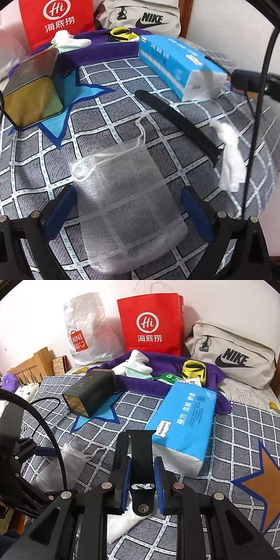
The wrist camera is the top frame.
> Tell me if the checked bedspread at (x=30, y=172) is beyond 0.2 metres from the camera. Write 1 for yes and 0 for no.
0
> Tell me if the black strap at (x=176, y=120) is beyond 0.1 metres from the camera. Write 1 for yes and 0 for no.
1
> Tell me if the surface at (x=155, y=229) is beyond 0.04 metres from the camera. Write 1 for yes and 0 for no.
1
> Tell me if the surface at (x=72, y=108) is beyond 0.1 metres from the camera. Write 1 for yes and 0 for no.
1
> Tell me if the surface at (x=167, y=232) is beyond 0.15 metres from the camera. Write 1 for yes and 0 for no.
0
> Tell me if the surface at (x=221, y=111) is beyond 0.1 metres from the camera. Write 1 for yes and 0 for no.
1
